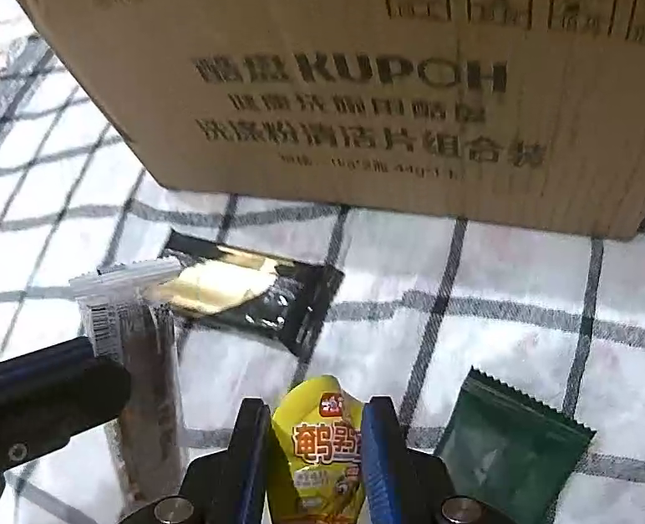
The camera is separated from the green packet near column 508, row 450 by 15.8 cm.
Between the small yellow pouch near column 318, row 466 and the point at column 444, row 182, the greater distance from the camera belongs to the point at column 444, row 182.
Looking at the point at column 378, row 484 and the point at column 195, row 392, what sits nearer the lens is the point at column 378, row 484.
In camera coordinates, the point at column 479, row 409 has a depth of 16.3 cm.
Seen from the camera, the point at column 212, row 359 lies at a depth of 21.6 cm.
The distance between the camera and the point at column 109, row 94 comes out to 19.3 cm.
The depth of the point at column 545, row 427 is 15.8 cm.
